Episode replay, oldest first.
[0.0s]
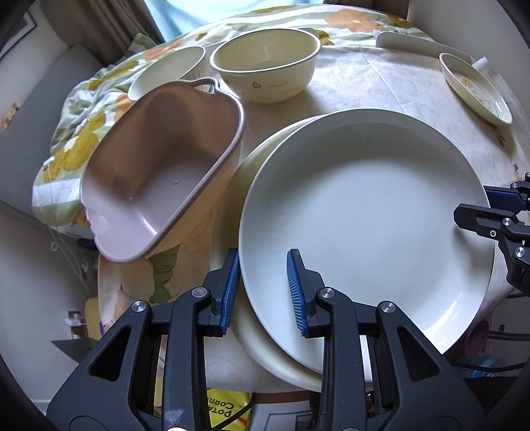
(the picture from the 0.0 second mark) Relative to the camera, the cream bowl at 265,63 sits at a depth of 21.0cm.
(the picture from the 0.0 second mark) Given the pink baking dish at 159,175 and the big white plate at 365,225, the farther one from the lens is the pink baking dish.
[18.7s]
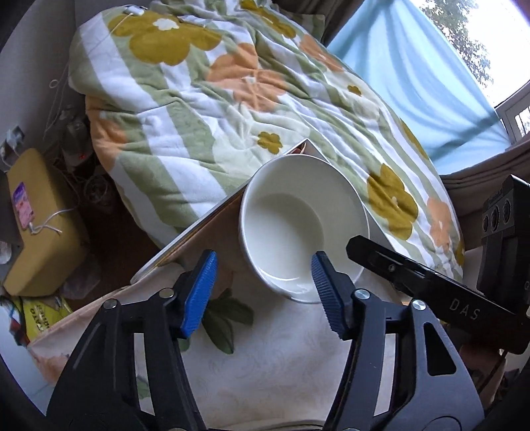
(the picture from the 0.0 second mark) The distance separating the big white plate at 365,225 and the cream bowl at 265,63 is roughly 21.9cm.
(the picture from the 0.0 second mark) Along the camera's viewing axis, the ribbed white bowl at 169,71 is 22.4cm out.
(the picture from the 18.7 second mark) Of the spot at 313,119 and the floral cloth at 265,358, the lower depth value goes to the floral cloth at 265,358.
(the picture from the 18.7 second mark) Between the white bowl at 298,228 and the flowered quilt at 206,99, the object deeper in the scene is the flowered quilt.
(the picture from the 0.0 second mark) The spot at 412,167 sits 12.5cm from the camera.
